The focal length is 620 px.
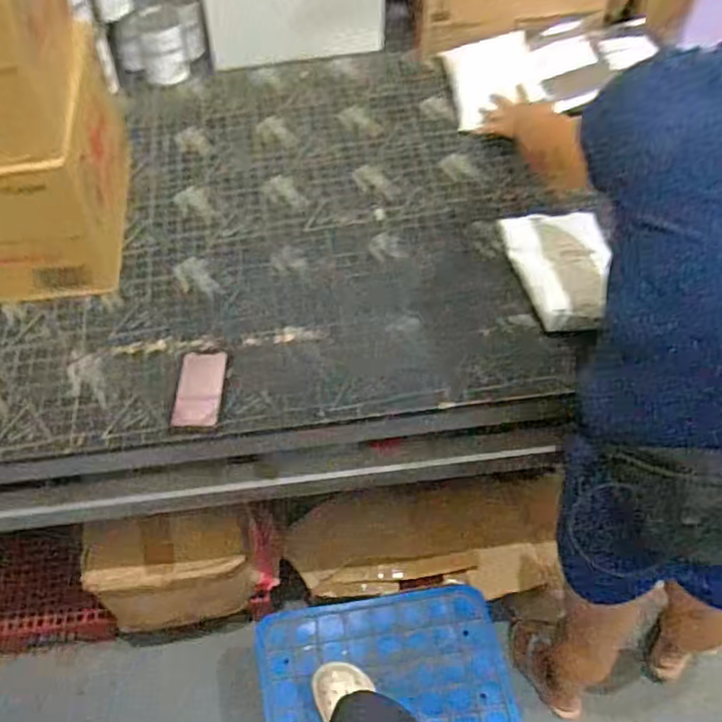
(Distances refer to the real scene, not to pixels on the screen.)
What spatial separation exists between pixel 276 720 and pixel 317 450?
0.602 m

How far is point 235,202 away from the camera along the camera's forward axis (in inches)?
47.89

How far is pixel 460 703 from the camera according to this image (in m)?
1.149

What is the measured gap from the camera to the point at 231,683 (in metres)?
1.363

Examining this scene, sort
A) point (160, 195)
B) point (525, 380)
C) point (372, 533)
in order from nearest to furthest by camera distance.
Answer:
point (525, 380) → point (160, 195) → point (372, 533)

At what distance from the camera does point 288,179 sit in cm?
125.2

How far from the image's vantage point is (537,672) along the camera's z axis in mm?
1328

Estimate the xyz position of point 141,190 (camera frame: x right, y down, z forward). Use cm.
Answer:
(-42.4, -30.4, 123.5)

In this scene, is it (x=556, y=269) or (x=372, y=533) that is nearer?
(x=556, y=269)

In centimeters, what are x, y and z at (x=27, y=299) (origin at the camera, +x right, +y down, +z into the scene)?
(-57.4, -9.6, 105.1)

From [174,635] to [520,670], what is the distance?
84.8 cm

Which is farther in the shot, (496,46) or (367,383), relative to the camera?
(496,46)

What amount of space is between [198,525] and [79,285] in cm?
50.9

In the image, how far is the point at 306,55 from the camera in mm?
1554

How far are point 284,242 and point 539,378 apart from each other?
19.33 inches

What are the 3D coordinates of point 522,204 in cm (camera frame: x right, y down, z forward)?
(27.1, -25.0, 120.2)

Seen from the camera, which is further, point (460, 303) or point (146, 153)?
point (146, 153)

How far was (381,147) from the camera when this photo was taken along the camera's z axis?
131.5 cm

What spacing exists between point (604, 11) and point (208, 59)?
2.705 feet

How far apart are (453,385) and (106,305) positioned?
58.1cm

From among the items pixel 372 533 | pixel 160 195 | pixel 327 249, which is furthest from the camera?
pixel 372 533

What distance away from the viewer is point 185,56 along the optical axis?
1.474 metres

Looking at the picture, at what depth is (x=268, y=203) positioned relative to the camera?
1.207 meters
